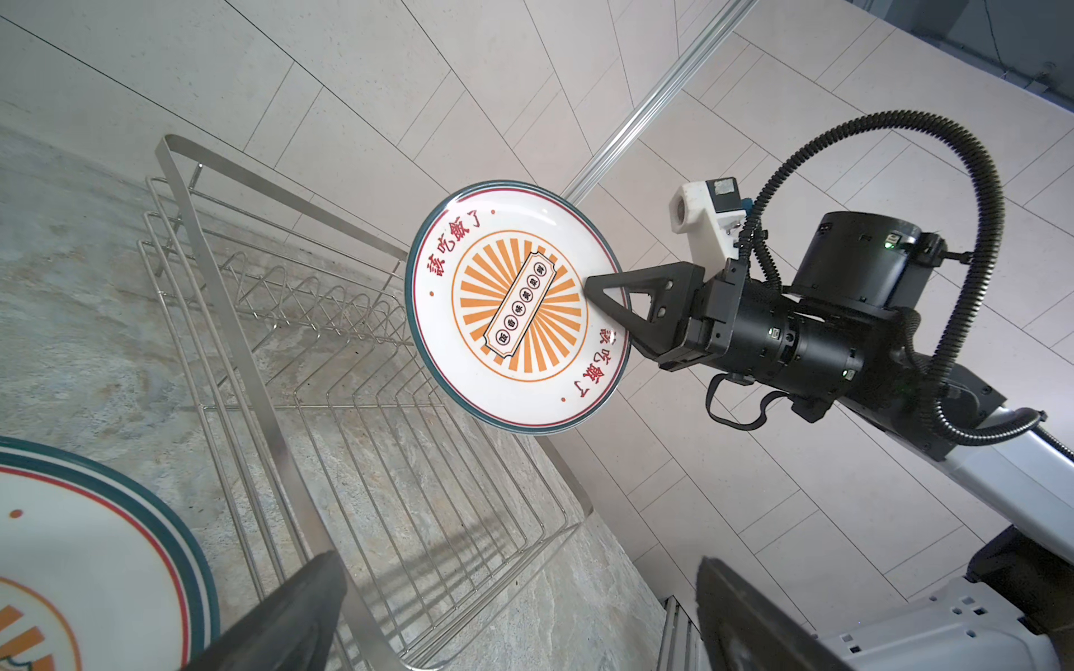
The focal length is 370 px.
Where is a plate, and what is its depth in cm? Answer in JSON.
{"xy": [523, 353], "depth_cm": 27.9}
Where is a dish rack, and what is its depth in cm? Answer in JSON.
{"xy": [356, 467], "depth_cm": 35.3}
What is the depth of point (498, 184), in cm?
28.6
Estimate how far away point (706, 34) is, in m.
0.79
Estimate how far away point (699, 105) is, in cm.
81.0
